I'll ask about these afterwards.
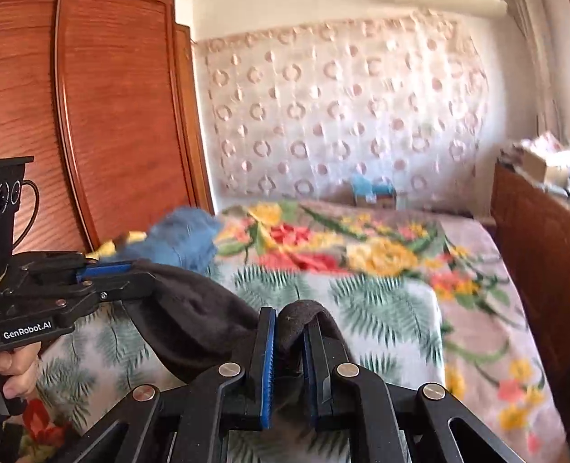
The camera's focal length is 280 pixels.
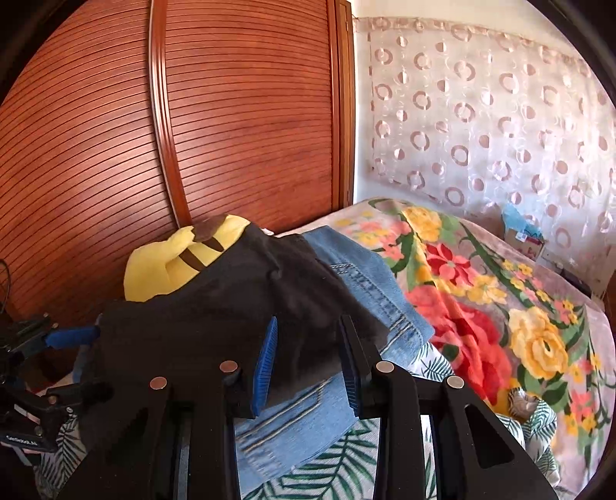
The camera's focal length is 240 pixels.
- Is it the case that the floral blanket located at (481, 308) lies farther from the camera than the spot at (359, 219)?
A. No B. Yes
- A
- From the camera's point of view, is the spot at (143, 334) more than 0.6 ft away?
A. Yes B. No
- B
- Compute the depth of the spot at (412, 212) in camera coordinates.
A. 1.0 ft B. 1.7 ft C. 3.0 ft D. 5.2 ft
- C
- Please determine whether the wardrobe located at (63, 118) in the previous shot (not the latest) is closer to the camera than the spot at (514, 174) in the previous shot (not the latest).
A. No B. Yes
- B
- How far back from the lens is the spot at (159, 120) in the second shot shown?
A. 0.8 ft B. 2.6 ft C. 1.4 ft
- C
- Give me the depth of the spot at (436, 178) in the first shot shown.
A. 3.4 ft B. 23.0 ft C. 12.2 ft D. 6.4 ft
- D
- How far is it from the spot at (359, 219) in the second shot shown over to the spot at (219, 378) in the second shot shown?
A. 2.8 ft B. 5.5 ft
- A
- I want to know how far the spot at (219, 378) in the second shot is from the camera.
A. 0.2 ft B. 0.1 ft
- A
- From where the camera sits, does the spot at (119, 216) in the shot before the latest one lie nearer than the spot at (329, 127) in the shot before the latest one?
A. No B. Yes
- B
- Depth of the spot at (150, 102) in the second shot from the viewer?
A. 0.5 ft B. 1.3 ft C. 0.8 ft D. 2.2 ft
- B
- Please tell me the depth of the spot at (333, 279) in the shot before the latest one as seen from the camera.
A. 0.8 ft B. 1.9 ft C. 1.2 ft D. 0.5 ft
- B
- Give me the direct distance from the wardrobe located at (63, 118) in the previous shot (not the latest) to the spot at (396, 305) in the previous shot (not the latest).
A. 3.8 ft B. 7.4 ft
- A
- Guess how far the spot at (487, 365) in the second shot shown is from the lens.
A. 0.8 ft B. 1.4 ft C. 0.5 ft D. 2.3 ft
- B
